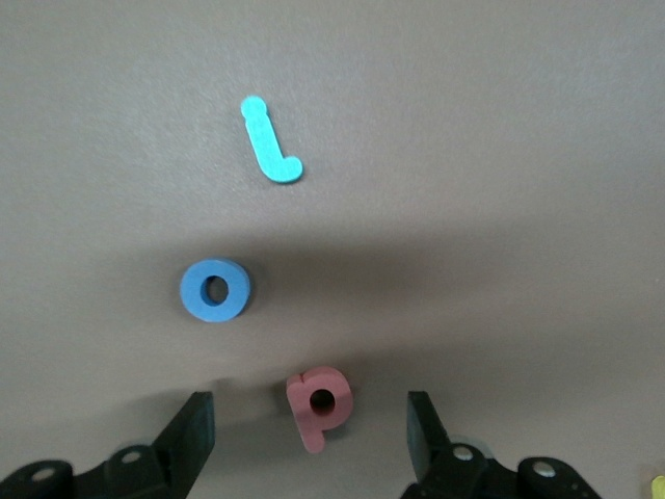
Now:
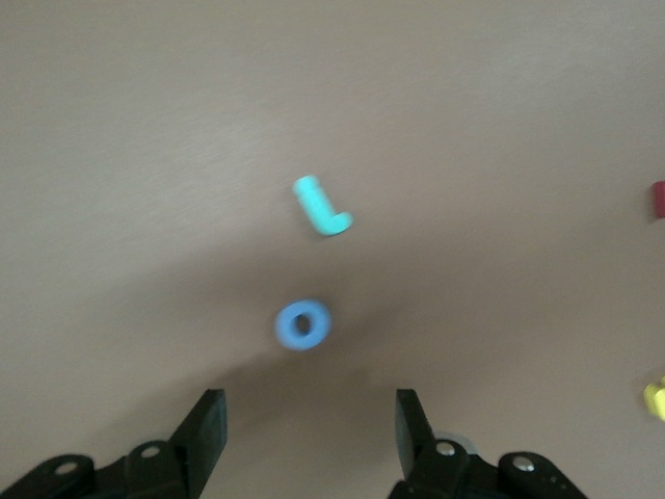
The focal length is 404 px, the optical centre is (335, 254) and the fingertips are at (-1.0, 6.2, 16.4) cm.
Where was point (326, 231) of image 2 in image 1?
[272, 176]
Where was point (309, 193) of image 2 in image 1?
[253, 120]
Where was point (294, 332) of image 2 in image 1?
[204, 298]
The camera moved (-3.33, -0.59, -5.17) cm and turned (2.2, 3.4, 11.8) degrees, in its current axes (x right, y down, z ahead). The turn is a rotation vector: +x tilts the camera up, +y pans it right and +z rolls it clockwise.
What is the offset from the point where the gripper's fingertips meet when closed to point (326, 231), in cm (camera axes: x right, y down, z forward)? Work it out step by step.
Match in image 1: (272, 176)
Lens distortion: small
Without the rotation = (272, 176) rotated by (-2.2, -3.4, -11.8) degrees = (235, 208)
Disparity in x = 235 - 326 = -91 px
Pixels from centre = 235 - 335 = -100 px
Depth = (focal length × move right - pixels from centre × move ahead) / disparity = (404 × (-3.33) - (-100) × (-5.17)) / (-91) = (-1345.32 - 517) / (-91) = -1862.32 / (-91) = 20.5 cm
Right of the camera = (x - centre x) × depth / focal length = (326 - 335) × 20.5 / 404 = -0.5 cm
Down from the camera = (y - centre y) × depth / focal length = (231 - 254) × 20.5 / 404 = -1.2 cm
From the fingertips = (right, down, depth) - fingertips = (-0.5, -1.2, 20.5) - (-1.0, 6.2, 16.4) = (0.5, -7.4, 4.1) cm
Between the fingers? no
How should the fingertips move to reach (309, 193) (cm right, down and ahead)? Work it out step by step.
Match in image 1: (253, 120)
Lens distortion: small
Without the rotation = (253, 120) rotated by (-2.2, -3.4, -11.8) degrees = (205, 157)
Disparity in x = 205 - 309 = -104 px
Pixels from centre = 205 - 335 = -130 px
Depth = (focal length × move right - pixels from centre × move ahead) / disparity = (404 × (-3.33) - (-130) × (-5.17)) / (-104) = (-1345.32 - 672.1) / (-104) = -2017.42 / (-104) = 19.4 cm
Right of the camera = (x - centre x) × depth / focal length = (309 - 335) × 19.4 / 404 = -1.2 cm
Down from the camera = (y - centre y) × depth / focal length = (193 - 254) × 19.4 / 404 = -2.9 cm
From the fingertips = (right, down, depth) - fingertips = (-1.2, -2.9, 19.4) - (-1.0, 6.2, 16.4) = (-0.2, -9.1, 3.0) cm
Between the fingers? no
